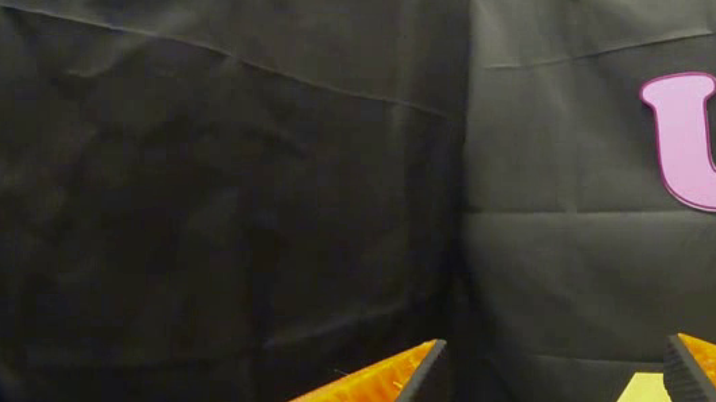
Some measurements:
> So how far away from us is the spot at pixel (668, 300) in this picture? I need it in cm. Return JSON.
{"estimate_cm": 60.7}
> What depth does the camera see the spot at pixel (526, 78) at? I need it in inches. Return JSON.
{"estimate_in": 33.0}
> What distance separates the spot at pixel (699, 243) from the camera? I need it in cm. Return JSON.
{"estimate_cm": 56.0}
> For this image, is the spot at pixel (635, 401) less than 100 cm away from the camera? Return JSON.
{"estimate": true}
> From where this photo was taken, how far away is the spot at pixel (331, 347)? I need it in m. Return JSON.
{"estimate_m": 0.582}
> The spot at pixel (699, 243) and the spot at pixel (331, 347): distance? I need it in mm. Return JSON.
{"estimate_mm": 632}
